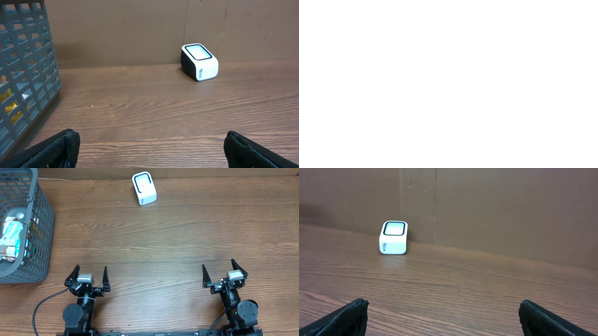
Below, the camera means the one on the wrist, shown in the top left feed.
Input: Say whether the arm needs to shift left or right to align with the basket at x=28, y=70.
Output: From what I can see, left.
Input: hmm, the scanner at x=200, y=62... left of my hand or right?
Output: Going by the photo, right.
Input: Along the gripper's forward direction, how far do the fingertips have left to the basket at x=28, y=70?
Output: Still 0.187 m.
